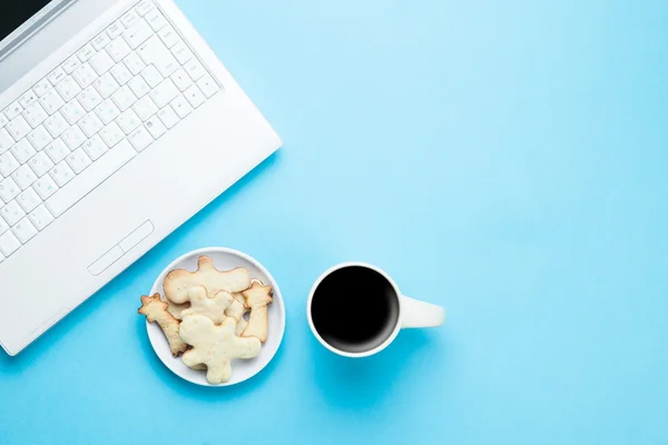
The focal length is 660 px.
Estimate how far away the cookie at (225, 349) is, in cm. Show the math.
Edge pixels: (183, 341), (260, 341)
Actual span ≈ 9.3 cm
Span in pixels = 260 - 183 = 77 px
Depth = focal length × actual span / span in pixels = 660 × 9.3 / 77 = 79.7 cm
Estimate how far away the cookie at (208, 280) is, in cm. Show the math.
Edge pixels: (162, 289), (248, 271)
Actual span ≈ 10.7 cm
Span in pixels = √((248 - 162)² + (289 - 271)²) = 88 px
Depth = focal length × actual span / span in pixels = 660 × 10.7 / 88 = 80.2 cm
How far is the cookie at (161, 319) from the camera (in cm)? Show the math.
Edge pixels: (142, 295), (185, 350)
Actual span ≈ 8.7 cm
Span in pixels = √((185 - 142)² + (350 - 295)²) = 70 px
Depth = focal length × actual span / span in pixels = 660 × 8.7 / 70 = 82.0 cm
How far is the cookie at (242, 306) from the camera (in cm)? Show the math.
Edge pixels: (251, 279), (251, 337)
Actual span ≈ 7.3 cm
Span in pixels = 337 - 279 = 58 px
Depth = focal length × actual span / span in pixels = 660 × 7.3 / 58 = 83.1 cm
